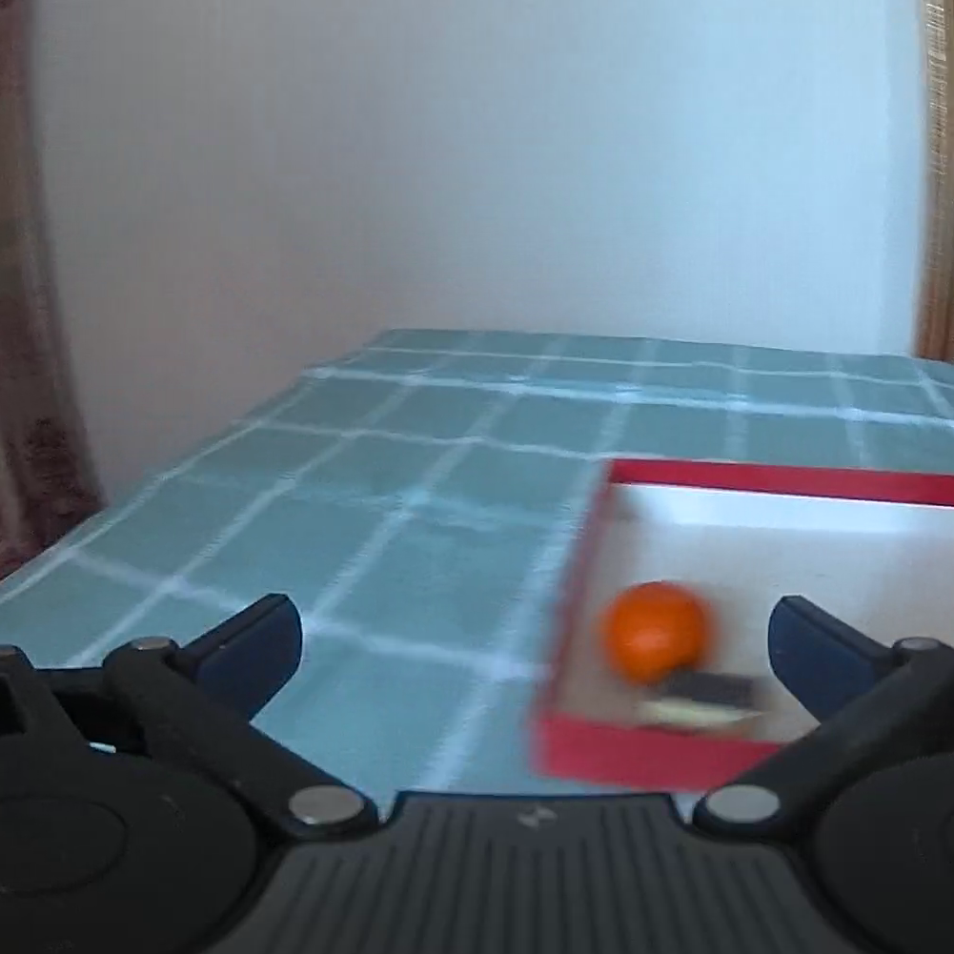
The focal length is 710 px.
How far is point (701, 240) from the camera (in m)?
0.871
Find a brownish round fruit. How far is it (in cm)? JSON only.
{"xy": [658, 622], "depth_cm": 24.4}
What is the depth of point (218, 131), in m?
0.810
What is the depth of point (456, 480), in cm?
42.8
